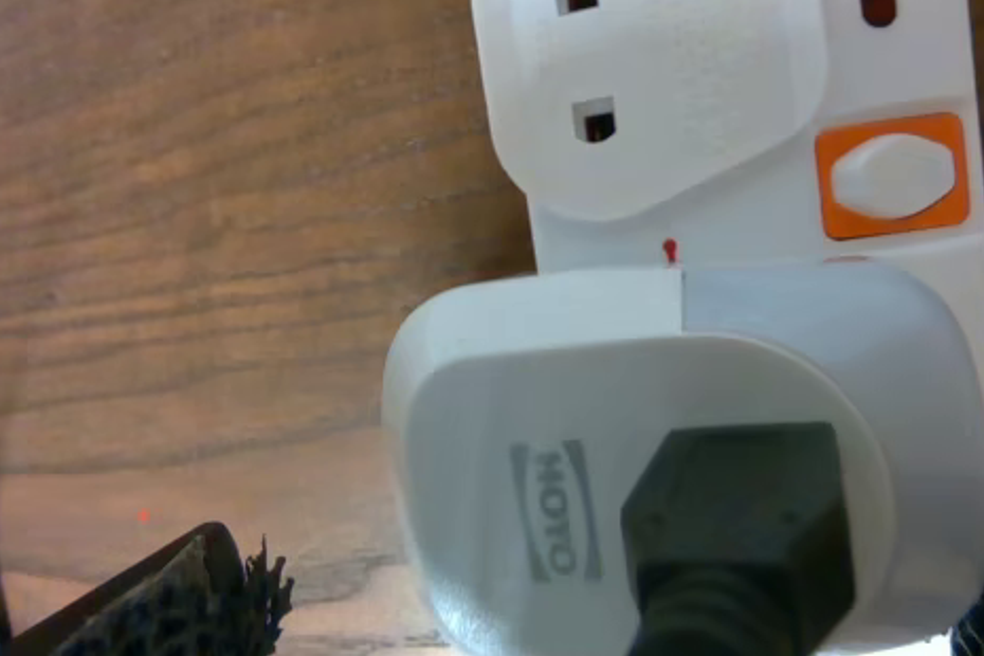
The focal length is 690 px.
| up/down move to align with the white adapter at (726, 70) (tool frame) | up by 6 cm |
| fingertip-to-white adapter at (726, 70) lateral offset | right by 2 cm |
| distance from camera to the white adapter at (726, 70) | 9 cm |
